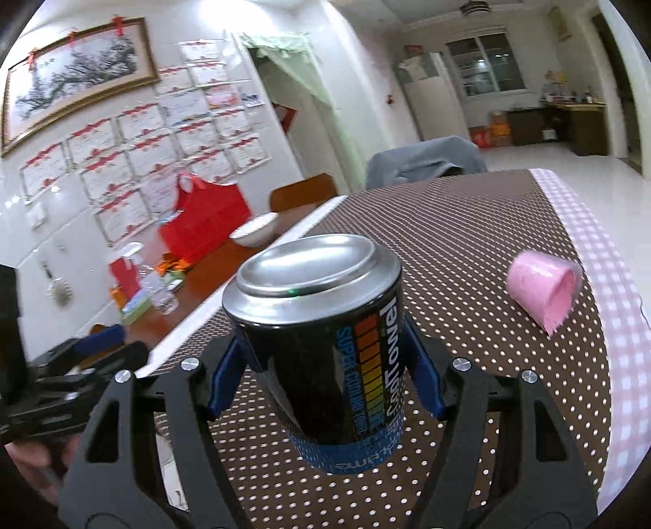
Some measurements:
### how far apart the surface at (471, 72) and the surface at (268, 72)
378.1 cm

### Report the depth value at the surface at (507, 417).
5.4 cm

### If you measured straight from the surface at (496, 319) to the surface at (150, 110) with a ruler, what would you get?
151.2 cm

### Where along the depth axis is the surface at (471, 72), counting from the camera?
316.1 cm

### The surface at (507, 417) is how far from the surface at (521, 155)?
421.8 cm

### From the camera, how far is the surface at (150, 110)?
90.5 cm

